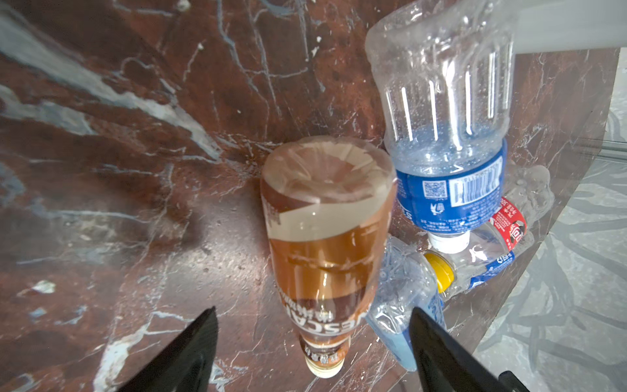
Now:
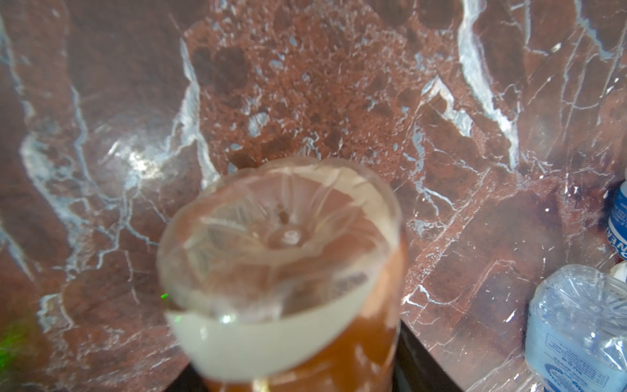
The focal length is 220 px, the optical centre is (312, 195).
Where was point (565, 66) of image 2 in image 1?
[218, 28]
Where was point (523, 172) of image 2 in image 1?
[240, 159]
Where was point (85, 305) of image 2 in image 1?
out of view
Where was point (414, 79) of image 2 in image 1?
out of view
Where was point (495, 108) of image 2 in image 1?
[119, 92]
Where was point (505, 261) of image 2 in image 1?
hidden
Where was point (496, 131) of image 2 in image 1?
[147, 120]
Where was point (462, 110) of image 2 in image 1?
[48, 102]
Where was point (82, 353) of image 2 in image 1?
out of view
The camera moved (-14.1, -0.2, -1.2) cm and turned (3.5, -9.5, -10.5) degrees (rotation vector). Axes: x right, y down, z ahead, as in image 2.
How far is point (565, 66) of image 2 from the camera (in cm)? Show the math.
Match in image 1: (218, 28)
Lens distortion: small, but non-square pixels can throw off triangulation
Estimated depth ≈ 11.2 cm
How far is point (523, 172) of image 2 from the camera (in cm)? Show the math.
Match in image 1: (240, 159)
Lens distortion: small
With the camera's turn undone = (240, 159) rotated by (-3.5, 9.5, 10.5) degrees = (285, 165)
Shift in x = 285 - 523 = -238 px
Pixels from centre = 285 - 312 = -27 px
Depth = (focal length * move right - pixels from centre * move ahead) / shift = (220 * (-14.1) - (-27) * (-1.2)) / (-238) = (-3102 - 32.4) / (-238) = -3134.4 / (-238) = 13.2 cm
